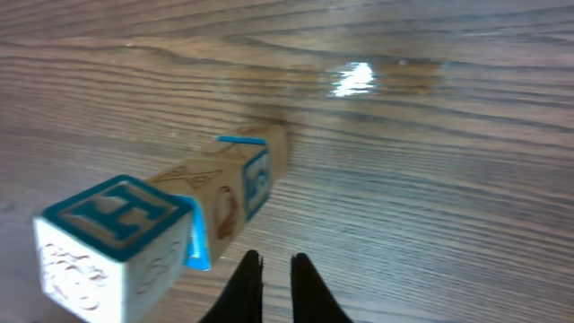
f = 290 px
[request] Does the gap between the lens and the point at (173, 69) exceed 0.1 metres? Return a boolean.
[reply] True
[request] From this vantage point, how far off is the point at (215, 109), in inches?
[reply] 7.3
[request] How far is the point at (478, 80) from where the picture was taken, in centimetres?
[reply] 13.4
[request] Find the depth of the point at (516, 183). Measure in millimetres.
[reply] 143
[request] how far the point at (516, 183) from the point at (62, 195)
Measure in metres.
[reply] 0.354
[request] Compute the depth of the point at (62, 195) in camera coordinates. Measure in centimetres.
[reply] 27.6
